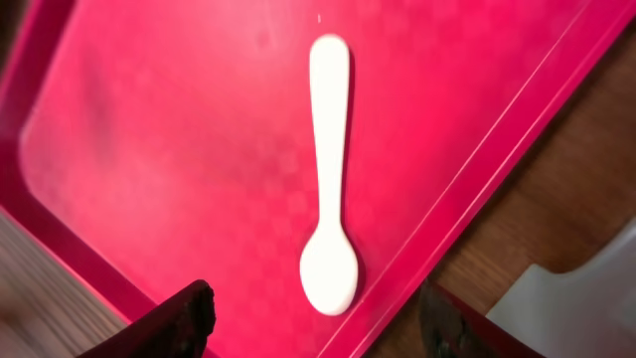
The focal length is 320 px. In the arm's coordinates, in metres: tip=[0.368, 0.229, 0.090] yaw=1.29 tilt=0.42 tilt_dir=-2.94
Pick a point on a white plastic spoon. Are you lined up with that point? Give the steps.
White plastic spoon: pixel (330, 189)
Going straight down, the gripper lands at: (348, 228)
Error right in the picture: about -0.011 m
Error up in the picture: about 0.023 m
Picture right, in the arm's axes = (cos(yaw), sin(yaw)) = (cos(1.29), sin(1.29)) = (0.277, 0.961)
Picture up, in the arm's axes = (-sin(yaw), cos(yaw)) = (-0.961, 0.277)
Move = error right * picture right + error up * picture up = -0.011 * (0.277, 0.961) + 0.023 * (-0.961, 0.277) = (-0.025, -0.004) m
Target = tip + move = (0.368, 0.229) + (-0.025, -0.004) = (0.343, 0.225) m
Distance to move = sqrt((-0.025)^2 + (-0.004)^2) = 0.025 m
Lined up (within 0.02 m)? 0.025 >= 0.02, so no
